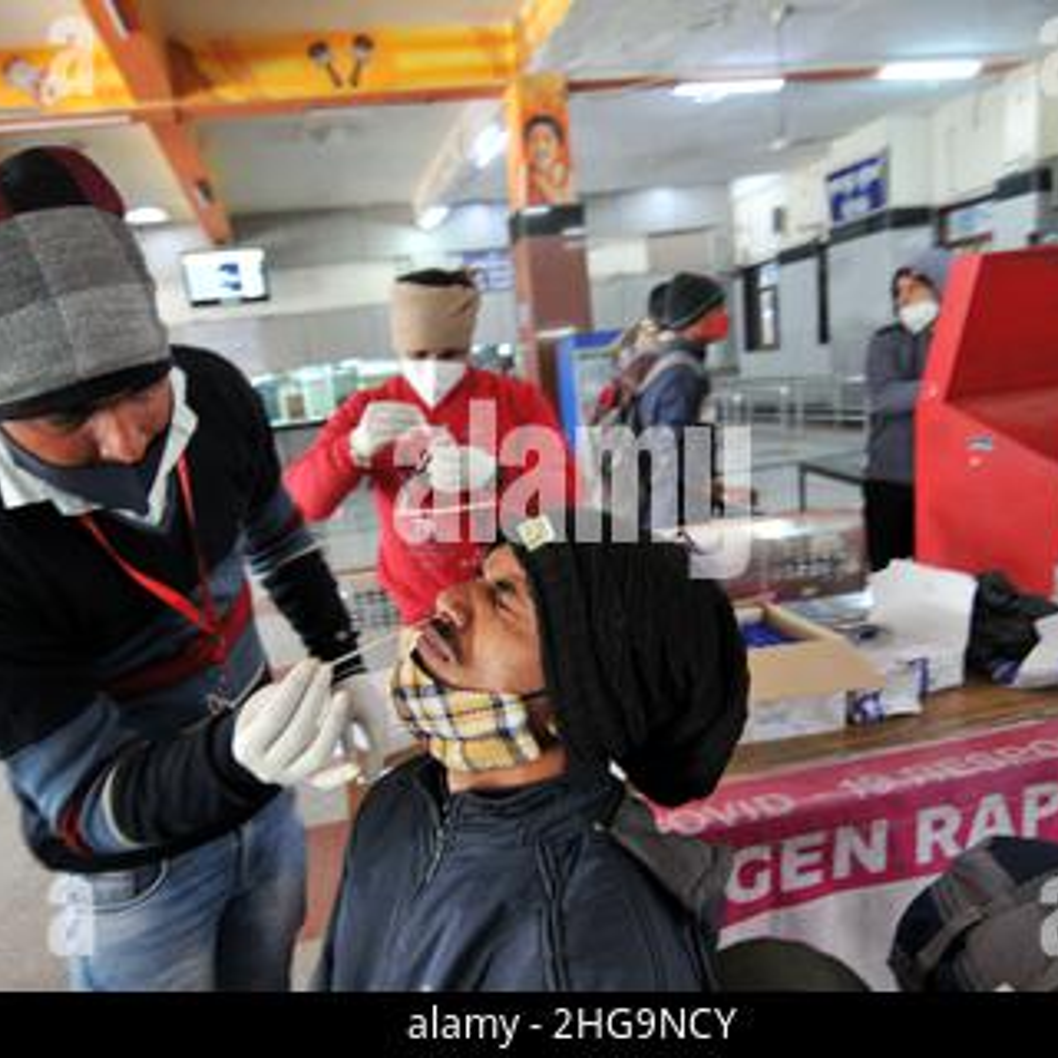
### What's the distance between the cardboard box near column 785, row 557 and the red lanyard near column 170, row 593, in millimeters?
1009mm

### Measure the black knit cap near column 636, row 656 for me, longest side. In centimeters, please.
28.6cm

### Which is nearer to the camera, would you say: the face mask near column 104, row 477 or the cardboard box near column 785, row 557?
the face mask

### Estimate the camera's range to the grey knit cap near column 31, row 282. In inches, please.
32.0in

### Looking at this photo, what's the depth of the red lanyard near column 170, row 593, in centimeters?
97.8cm

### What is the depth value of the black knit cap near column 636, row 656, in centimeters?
89.8cm

